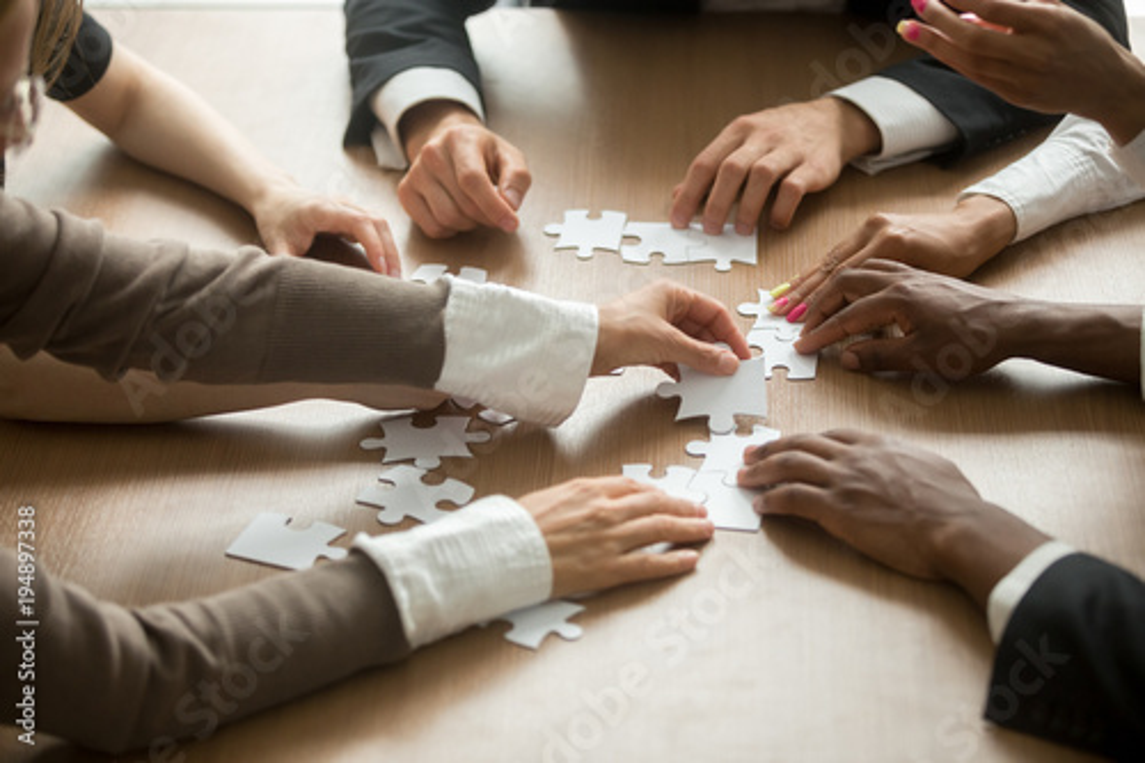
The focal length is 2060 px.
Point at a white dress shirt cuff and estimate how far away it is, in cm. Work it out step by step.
Position in the image: (463, 569)
Endpoints: (390, 585), (546, 548)
Apparent size = sqrt((546 - 390)^2 + (585 - 548)^2) = 160 px
Real size ≈ 8.7 cm
Distance = focal length * real size / apparent size = 2060 * 8.7 / 160 = 112.0 cm
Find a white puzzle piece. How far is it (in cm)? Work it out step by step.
Position in the image: (424, 441)
Endpoints: (362, 445), (491, 436)
Apparent size = sqrt((491 - 362)^2 + (445 - 436)^2) = 129 px
Real size ≈ 7.8 cm
Distance = focal length * real size / apparent size = 2060 * 7.8 / 129 = 124.6 cm
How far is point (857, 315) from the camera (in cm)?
129.2
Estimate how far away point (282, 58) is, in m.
1.66
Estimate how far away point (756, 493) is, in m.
1.20
